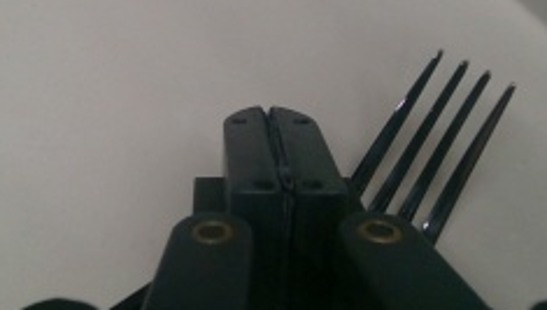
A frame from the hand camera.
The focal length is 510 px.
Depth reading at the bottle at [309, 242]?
I don't see the bottle anywhere in the frame.

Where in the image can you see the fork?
[410, 152]

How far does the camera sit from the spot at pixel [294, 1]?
approximately 0.144 m

